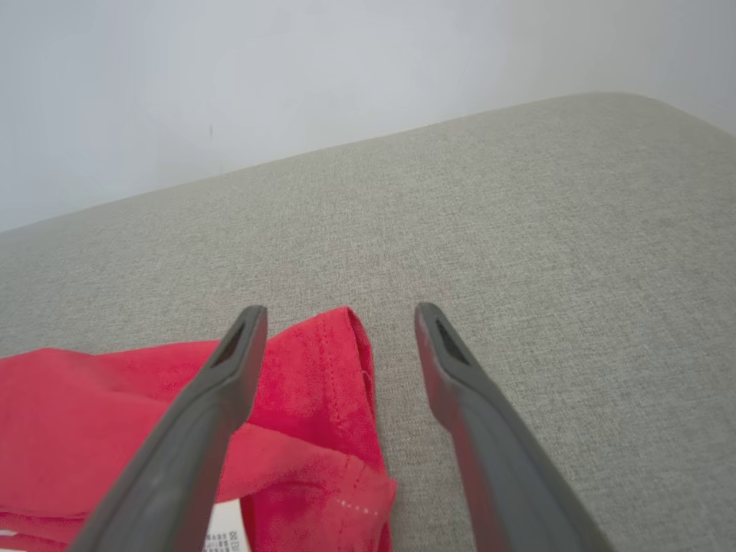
In this image, the depth of the spot at pixel x=691, y=94 is roughly 540 mm.
The distance from the camera to the spot at pixel x=545, y=363 exceeds that to the spot at pixel x=635, y=497 by 38 mm.
Of the spot at pixel x=699, y=382 and the spot at pixel x=139, y=61, the camera is farther from the spot at pixel x=139, y=61.
Straight-line distance, the spot at pixel x=4, y=100 to the spot at pixel x=699, y=382: 772 mm.
The photo places the spot at pixel x=4, y=100 at a depth of 492 mm.
The photo places the spot at pixel x=655, y=188 at a depth of 232 mm.
The distance from the spot at pixel x=691, y=94 to the spot at pixel x=655, y=188 is 463 mm.
